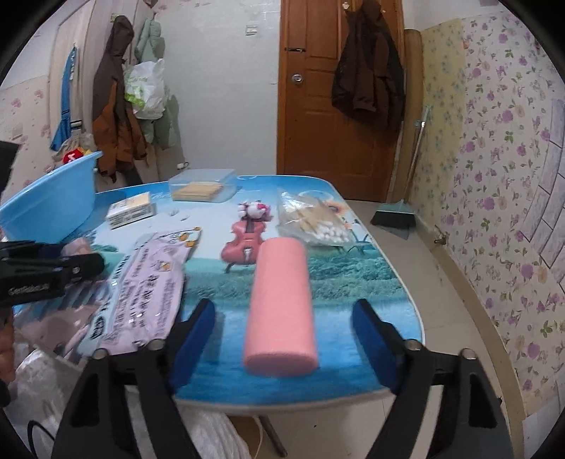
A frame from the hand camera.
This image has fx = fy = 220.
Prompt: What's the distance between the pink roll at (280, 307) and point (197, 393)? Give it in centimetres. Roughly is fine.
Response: 6 cm

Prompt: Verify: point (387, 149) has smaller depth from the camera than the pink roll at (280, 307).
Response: No

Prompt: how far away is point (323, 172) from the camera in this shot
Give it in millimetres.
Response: That's 1526 mm.

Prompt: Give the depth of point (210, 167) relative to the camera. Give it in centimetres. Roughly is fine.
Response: It's roughly 152 cm from the lens.

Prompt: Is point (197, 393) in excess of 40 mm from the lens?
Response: Yes

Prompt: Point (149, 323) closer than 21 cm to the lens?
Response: Yes

